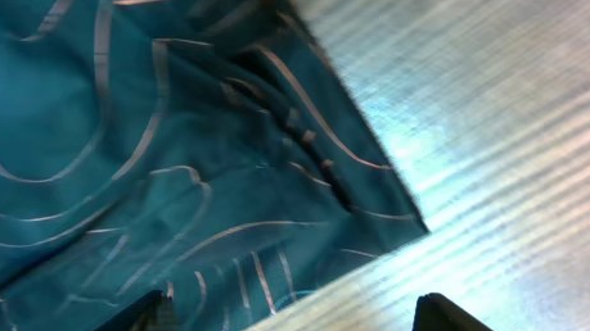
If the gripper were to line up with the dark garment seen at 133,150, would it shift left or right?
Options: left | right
left
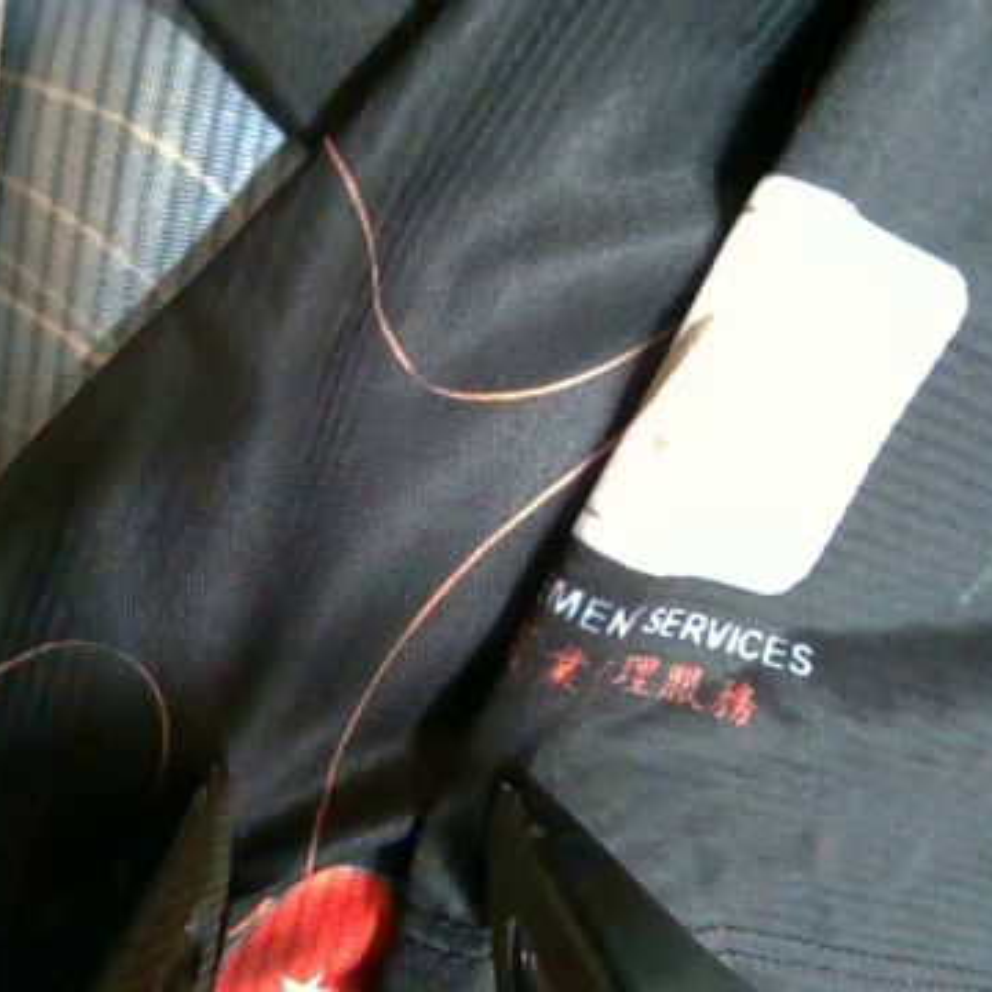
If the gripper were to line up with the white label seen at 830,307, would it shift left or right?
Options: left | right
right
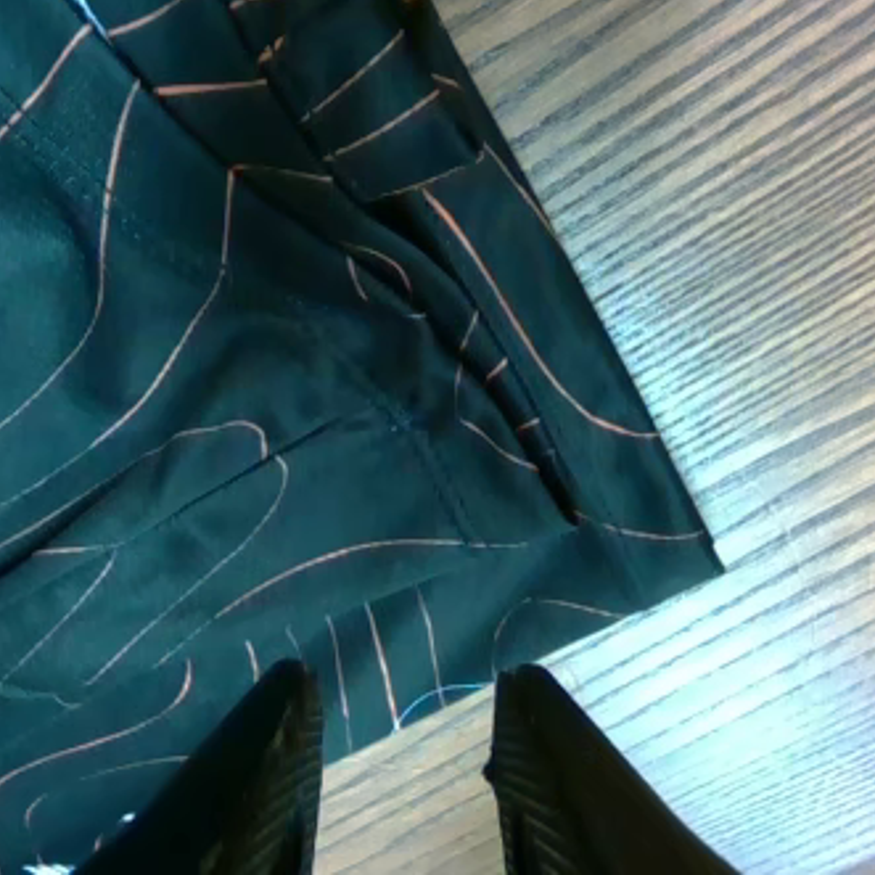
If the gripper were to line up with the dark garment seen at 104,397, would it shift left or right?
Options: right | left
left
